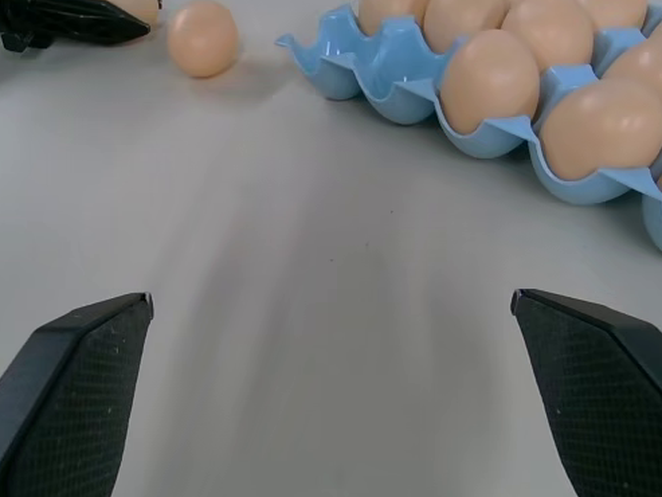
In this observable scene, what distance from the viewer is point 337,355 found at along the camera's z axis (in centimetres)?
17.8

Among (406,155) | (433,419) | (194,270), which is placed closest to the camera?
(433,419)

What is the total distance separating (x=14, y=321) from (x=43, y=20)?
0.23m

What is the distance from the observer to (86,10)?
1.094 feet

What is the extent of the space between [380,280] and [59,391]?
0.485 ft

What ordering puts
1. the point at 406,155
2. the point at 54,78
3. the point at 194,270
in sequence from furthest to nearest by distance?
1. the point at 54,78
2. the point at 406,155
3. the point at 194,270

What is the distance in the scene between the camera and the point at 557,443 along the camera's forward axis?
87 mm

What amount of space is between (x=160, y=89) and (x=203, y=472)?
239 millimetres

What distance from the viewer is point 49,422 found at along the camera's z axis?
0.199 feet

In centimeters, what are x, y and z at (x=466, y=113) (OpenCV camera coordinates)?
(5.7, -5.7, 22.8)

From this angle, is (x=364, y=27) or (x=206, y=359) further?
(x=364, y=27)

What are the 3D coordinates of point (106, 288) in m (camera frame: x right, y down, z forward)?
(-0.088, 0.015, 0.203)

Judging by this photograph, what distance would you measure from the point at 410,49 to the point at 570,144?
0.11m

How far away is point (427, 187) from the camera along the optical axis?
0.24m

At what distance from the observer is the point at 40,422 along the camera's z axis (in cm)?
5.9

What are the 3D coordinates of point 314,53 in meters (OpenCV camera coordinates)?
(-0.009, -0.109, 0.297)

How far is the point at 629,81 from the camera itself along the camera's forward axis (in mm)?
205

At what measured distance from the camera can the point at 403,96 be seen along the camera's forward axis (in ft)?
0.81

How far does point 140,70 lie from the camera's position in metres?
0.33

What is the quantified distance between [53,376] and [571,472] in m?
0.08

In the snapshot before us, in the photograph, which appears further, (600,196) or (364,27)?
(364,27)

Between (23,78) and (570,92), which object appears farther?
(23,78)

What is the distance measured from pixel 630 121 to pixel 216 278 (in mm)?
164
